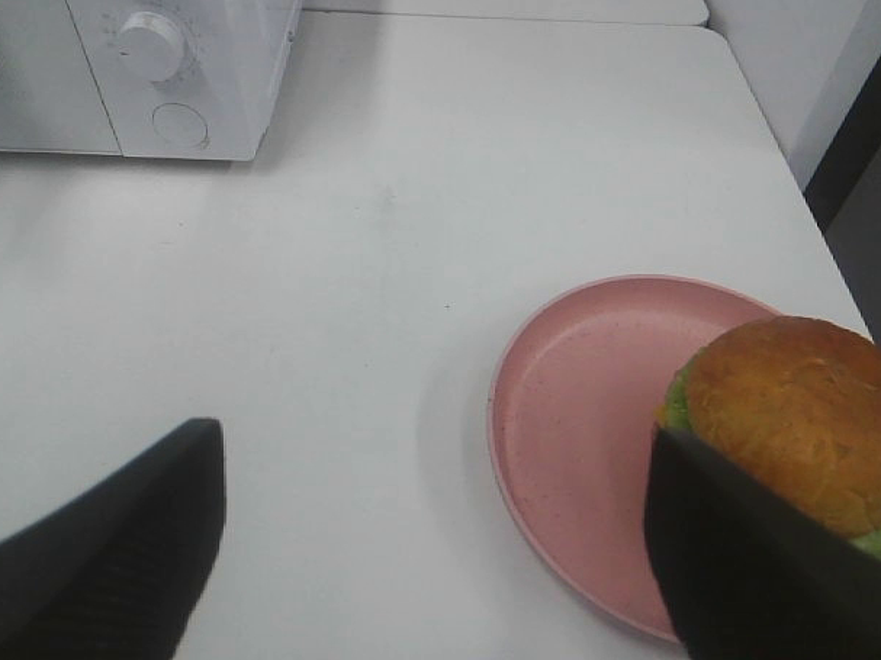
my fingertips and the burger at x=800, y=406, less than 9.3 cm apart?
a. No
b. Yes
a.
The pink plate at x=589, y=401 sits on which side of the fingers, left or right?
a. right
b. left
a.
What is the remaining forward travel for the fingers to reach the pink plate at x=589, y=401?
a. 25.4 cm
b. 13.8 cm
a.
